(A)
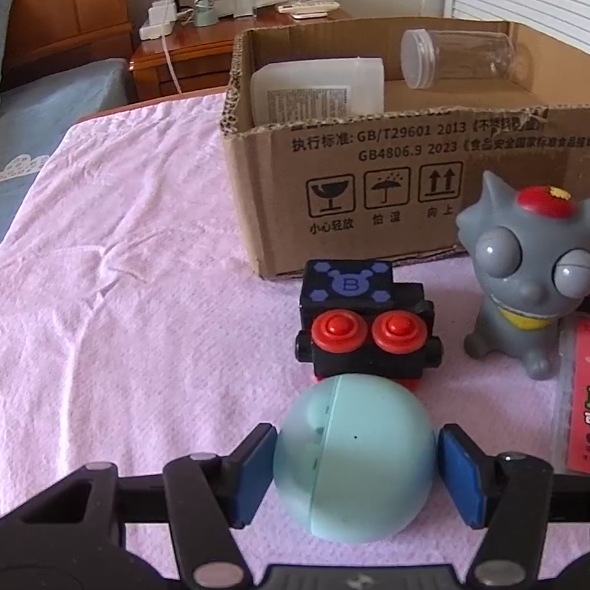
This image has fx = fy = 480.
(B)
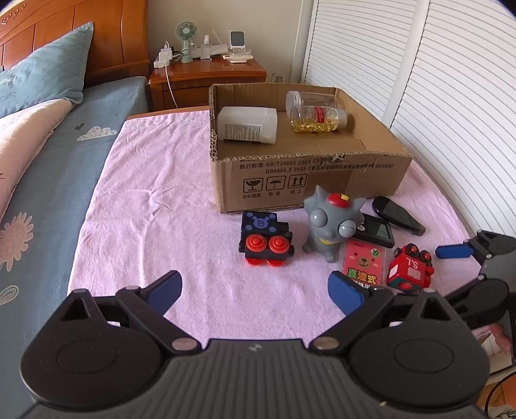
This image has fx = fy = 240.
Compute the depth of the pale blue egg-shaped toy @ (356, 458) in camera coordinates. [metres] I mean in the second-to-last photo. About 0.124 m
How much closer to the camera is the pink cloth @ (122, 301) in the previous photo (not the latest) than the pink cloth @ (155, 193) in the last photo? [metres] 0.076 m
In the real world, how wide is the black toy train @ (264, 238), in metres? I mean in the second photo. About 0.048 m
